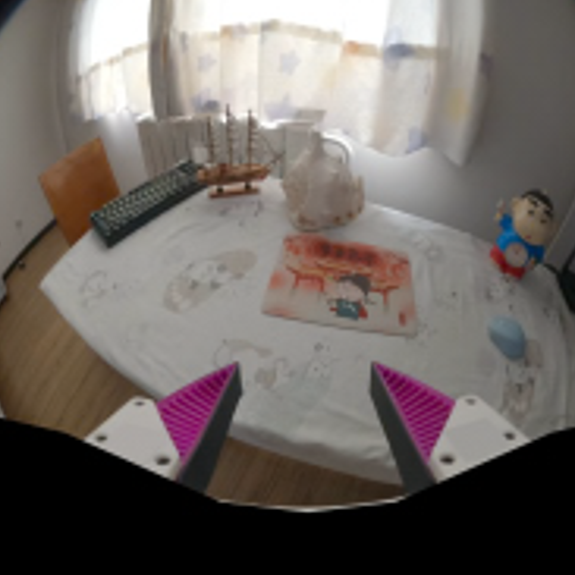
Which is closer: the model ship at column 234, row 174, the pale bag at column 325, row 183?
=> The pale bag
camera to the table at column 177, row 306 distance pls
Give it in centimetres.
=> Approx. 44.2 centimetres
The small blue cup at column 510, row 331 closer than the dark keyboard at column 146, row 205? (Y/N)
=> Y
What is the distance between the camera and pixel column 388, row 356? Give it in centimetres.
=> Approx. 39.6 centimetres
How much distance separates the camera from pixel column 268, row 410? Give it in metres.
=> Approx. 0.344 metres
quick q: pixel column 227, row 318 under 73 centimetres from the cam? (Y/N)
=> Y
